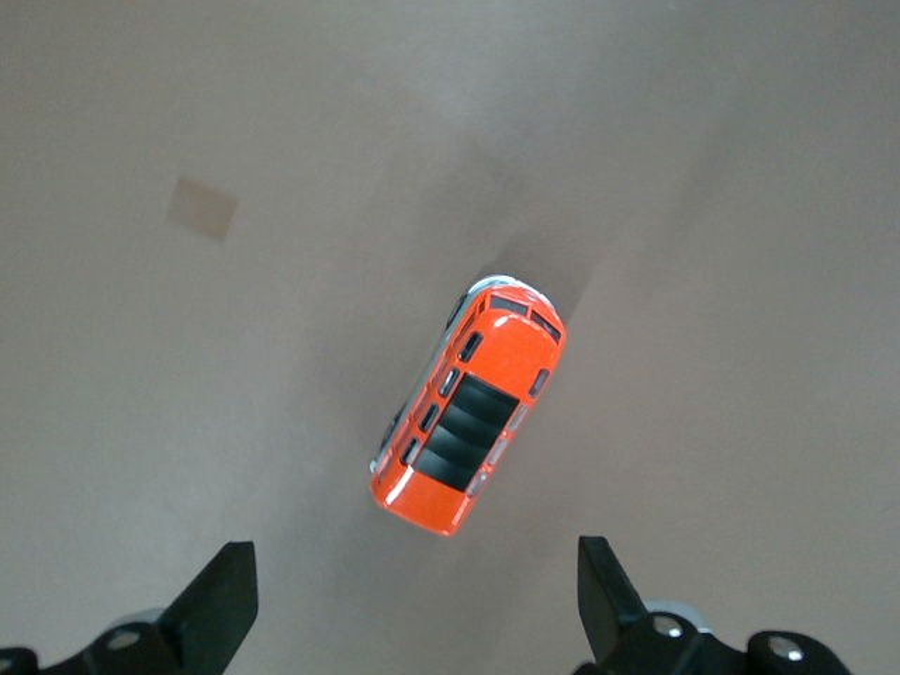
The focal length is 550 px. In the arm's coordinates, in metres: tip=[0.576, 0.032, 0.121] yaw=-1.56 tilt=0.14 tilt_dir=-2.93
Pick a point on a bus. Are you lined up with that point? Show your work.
Bus: pixel (470, 416)
Spot straight below the gripper: (426, 444)
Gap right in the image ≈ 0.020 m
Gap up in the image ≈ 0.013 m
Image right, in the arm's axes = (cos(yaw), sin(yaw)) = (cos(-1.56), sin(-1.56)) = (0.011, -1.000)
Image up, in the arm's axes = (-sin(yaw), cos(yaw)) = (1.000, 0.011)
Move = gap right · image right + gap up · image up = 0.020 · (0.011, -1.000) + 0.013 · (1.000, 0.011) = (0.013, -0.020) m
Target = tip + move = (0.576, 0.032) + (0.013, -0.020) = (0.589, 0.012) m
Distance to move = √(0.013² + (-0.020)²) = 0.024 m
Lined up (within 0.02 m)? 0.024 ≥ 0.02, so no
